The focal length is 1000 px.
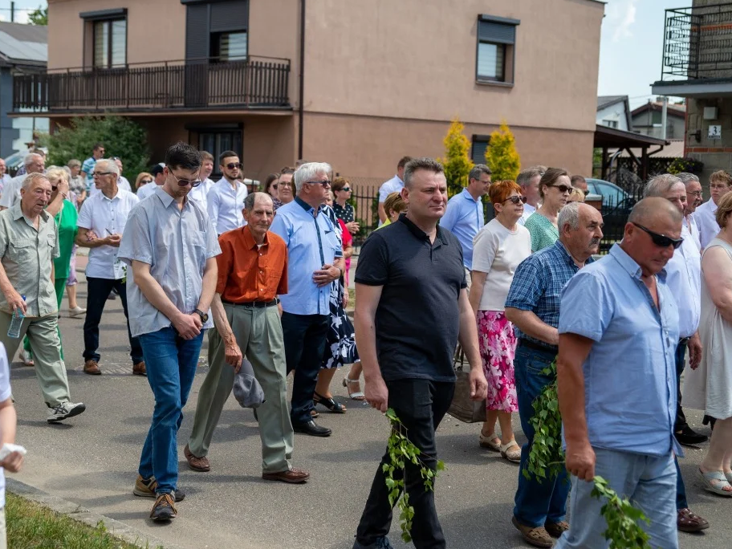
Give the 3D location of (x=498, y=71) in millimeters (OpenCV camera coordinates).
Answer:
(4044, -6170, 30498)

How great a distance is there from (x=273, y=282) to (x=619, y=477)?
3.38 metres

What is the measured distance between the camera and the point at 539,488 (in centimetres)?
558

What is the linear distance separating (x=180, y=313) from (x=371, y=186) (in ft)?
71.2

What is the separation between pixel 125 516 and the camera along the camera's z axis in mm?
5928

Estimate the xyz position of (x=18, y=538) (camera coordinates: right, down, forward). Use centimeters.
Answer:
(-177, 135, 512)

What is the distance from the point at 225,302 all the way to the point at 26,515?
79.0 inches

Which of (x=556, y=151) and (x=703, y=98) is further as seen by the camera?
(x=556, y=151)

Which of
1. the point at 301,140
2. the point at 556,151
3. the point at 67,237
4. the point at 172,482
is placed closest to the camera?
the point at 172,482

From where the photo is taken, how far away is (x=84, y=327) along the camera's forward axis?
10266mm

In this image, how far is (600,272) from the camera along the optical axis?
415 cm

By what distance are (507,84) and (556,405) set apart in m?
26.2

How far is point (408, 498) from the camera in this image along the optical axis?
16.3ft

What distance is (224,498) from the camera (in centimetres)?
639

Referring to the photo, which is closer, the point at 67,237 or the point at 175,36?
the point at 67,237

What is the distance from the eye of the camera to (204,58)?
27686 mm

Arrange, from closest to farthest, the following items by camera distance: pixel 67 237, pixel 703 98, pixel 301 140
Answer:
pixel 67 237 → pixel 703 98 → pixel 301 140

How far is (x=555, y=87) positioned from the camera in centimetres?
3155

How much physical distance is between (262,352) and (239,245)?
747 mm

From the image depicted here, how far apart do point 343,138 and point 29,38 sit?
94.8 feet

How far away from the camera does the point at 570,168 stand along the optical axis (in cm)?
3259

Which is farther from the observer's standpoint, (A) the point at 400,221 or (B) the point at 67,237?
(B) the point at 67,237

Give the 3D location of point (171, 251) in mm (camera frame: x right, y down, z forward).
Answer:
(-1176, -138, 6072)
